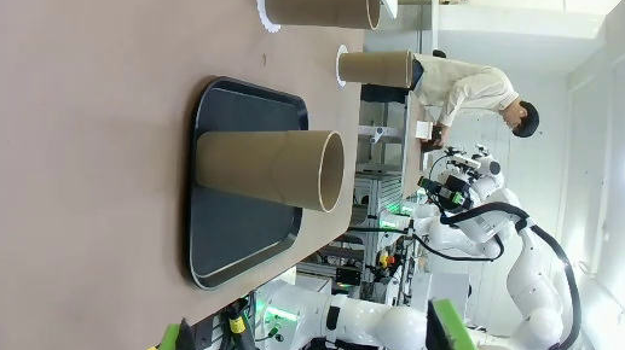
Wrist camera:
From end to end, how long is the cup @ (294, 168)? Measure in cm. 16.7 cm
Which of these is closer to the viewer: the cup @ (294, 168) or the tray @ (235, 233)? The cup
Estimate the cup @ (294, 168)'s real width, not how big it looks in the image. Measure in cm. 7.1 cm
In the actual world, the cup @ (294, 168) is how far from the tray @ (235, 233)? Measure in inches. 8.2 in
